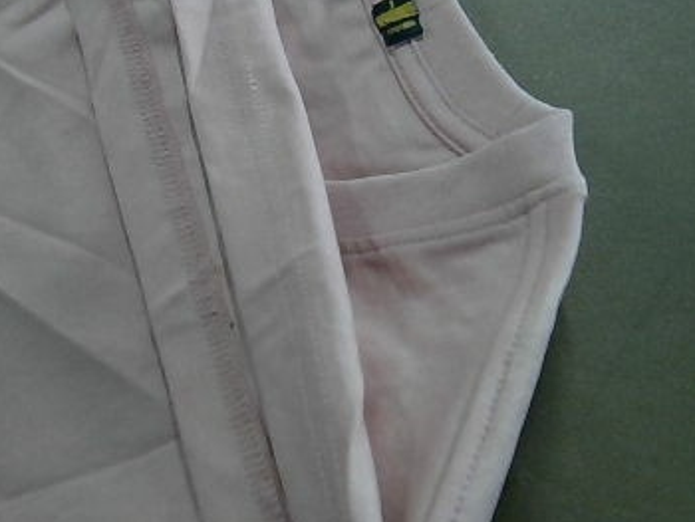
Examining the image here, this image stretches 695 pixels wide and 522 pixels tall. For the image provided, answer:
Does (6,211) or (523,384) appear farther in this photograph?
(6,211)

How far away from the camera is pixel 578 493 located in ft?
0.72

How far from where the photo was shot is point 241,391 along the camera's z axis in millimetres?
218

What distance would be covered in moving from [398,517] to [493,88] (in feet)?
0.39

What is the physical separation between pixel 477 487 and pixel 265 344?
57 millimetres

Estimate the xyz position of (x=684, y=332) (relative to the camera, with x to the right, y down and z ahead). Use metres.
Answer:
(0.081, 0.017, 0.227)

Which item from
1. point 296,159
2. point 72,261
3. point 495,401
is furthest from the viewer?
point 72,261

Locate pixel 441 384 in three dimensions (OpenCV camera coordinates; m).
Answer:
(0.023, 0.030, 0.224)

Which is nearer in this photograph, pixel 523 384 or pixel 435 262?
pixel 523 384

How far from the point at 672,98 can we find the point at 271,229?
0.11 meters

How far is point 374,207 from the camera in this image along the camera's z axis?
0.24 metres

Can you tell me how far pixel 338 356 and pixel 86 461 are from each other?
0.08 metres

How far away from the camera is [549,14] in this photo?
260mm

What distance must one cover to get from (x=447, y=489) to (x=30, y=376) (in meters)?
0.12

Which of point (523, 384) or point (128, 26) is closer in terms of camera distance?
point (523, 384)

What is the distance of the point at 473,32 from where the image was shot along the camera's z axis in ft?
0.85

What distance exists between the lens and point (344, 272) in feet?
0.79

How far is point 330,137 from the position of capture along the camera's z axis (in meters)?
0.26

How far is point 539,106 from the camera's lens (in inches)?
9.75

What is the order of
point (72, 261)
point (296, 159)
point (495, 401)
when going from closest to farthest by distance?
point (495, 401) < point (296, 159) < point (72, 261)

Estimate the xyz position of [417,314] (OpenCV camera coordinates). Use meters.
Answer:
(0.018, 0.013, 0.234)

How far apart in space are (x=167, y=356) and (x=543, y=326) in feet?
0.30

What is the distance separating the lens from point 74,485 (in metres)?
0.23
